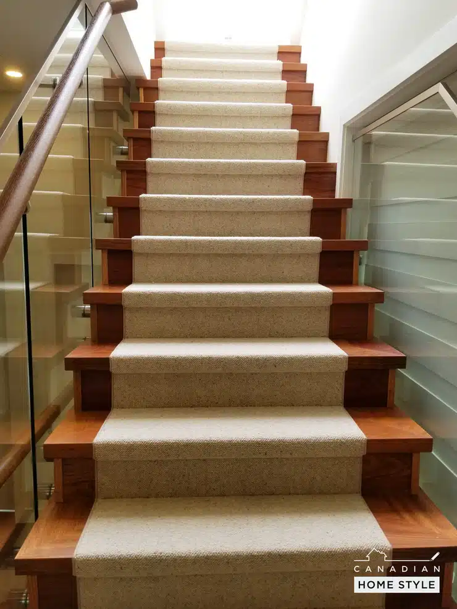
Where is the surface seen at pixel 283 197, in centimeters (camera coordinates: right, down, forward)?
(26, -52, 234)

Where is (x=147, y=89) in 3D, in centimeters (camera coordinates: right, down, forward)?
(-53, -142, 322)

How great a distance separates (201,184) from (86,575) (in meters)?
1.86

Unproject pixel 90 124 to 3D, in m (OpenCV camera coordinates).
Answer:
(-0.65, -0.84, 2.29)

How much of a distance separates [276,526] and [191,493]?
0.93 feet

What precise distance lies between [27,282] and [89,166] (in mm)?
953

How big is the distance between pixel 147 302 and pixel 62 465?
0.66 meters

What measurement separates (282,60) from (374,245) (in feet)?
6.86

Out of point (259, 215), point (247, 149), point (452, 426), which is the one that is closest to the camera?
point (452, 426)

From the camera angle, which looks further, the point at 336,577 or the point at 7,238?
the point at 336,577

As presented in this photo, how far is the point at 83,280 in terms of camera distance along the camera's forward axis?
2.14 metres

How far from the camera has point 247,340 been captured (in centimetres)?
187

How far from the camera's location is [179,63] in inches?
134

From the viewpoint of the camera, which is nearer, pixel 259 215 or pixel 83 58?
pixel 83 58

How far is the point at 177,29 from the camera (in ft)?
13.1

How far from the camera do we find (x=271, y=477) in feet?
4.92

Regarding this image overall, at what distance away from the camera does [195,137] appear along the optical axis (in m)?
2.74

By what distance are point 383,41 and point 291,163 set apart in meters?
0.71

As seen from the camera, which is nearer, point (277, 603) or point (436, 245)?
point (277, 603)

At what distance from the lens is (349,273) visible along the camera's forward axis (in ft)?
7.18

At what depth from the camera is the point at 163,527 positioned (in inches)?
52.4

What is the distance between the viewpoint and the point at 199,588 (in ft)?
4.22

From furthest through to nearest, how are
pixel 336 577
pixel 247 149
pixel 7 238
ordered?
pixel 247 149
pixel 336 577
pixel 7 238
